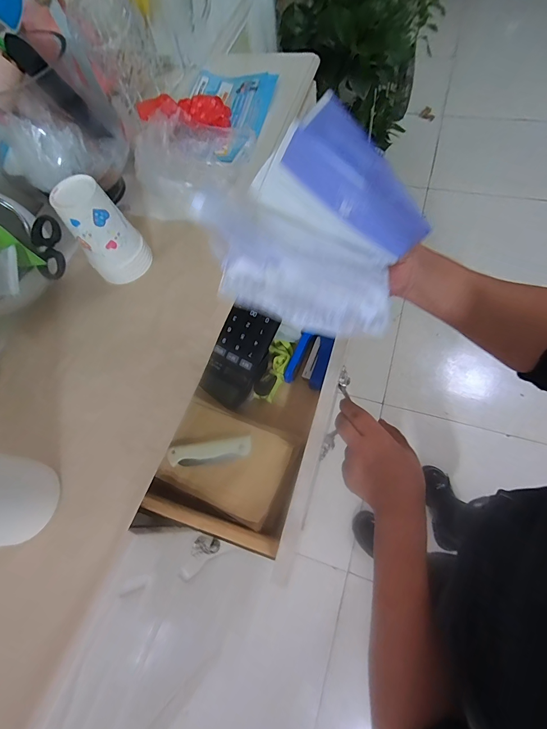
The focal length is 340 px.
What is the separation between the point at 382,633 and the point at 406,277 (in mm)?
320

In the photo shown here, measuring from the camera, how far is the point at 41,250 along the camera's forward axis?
384 mm

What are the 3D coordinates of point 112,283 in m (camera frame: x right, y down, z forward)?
(-0.204, -0.102, 0.432)

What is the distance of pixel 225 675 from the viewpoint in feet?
3.424

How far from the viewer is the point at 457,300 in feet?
1.083

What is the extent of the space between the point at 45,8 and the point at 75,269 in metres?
0.318

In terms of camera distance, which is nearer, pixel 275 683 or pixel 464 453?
pixel 275 683

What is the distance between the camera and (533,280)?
2000mm

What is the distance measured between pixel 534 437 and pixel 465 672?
1.184 m

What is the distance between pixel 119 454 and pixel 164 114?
47.8cm

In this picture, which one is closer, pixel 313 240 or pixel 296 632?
pixel 313 240

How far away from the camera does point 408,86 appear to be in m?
2.082

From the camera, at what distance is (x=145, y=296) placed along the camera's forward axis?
1.362 ft

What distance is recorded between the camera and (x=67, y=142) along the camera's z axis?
1.320 ft

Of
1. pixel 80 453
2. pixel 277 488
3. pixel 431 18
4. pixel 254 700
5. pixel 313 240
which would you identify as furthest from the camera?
pixel 431 18

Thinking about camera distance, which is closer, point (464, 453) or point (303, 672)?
point (303, 672)

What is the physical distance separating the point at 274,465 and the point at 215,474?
72mm

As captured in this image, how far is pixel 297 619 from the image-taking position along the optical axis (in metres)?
1.104

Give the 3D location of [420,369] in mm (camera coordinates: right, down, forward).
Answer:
(603, 22, 1397)

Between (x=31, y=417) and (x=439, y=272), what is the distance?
1.481 feet

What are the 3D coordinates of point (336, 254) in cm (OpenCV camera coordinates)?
(5.2, -9.1, 28.2)

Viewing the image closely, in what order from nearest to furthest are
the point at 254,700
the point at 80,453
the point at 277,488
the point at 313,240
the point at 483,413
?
the point at 313,240 → the point at 80,453 → the point at 277,488 → the point at 254,700 → the point at 483,413

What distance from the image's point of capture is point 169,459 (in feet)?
1.368
